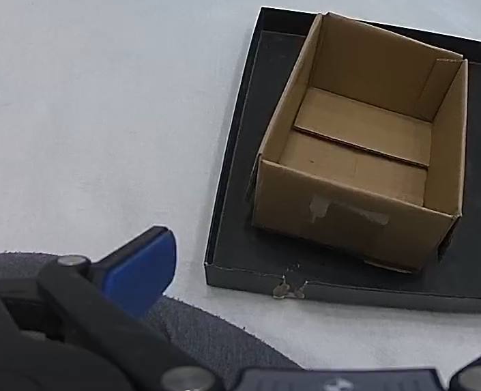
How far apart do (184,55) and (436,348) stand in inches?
16.14

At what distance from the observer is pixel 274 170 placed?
37.3cm

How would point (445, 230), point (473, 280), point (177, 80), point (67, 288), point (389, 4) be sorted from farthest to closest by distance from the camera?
point (389, 4) → point (177, 80) → point (473, 280) → point (445, 230) → point (67, 288)

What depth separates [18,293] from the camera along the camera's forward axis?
9.6cm

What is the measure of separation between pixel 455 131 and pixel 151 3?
0.416 m

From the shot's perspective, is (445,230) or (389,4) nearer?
(445,230)

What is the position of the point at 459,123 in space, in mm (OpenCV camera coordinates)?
(190, -60, 414)

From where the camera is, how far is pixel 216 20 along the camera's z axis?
60.9cm

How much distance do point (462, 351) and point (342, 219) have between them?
0.525 ft

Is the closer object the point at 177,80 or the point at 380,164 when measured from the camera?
the point at 380,164

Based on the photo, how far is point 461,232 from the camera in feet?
1.492

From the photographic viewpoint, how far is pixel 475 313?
1.362 feet

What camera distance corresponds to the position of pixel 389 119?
51.6 centimetres

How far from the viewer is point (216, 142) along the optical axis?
0.507m

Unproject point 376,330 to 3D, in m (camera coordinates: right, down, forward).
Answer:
(0.109, 0.116, 0.409)

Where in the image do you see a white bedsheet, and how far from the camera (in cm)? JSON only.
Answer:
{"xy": [0, 64], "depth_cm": 55.6}

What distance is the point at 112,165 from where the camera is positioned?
1.593 feet

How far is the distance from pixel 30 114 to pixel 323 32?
321mm
